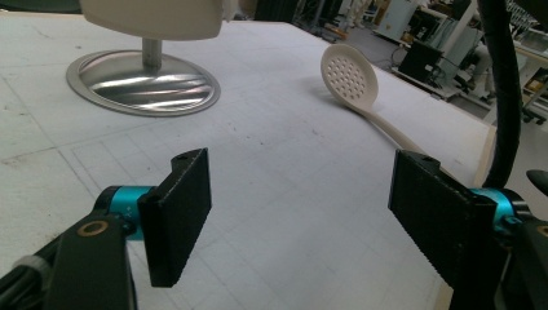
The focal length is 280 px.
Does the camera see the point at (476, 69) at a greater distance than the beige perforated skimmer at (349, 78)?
yes
